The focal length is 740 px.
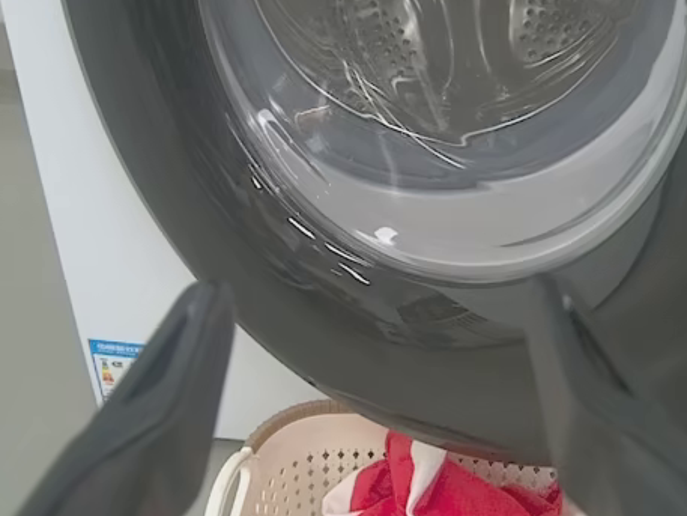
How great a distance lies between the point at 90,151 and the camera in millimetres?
551

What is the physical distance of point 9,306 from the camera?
934 mm

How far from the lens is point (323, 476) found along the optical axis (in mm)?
607

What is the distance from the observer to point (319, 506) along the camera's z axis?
23.99 inches

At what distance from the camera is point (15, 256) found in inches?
40.58

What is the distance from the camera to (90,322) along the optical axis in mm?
651

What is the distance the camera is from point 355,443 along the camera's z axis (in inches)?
23.59

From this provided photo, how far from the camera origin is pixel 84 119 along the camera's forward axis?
53.7 cm

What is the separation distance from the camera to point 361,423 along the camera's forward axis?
1.940ft
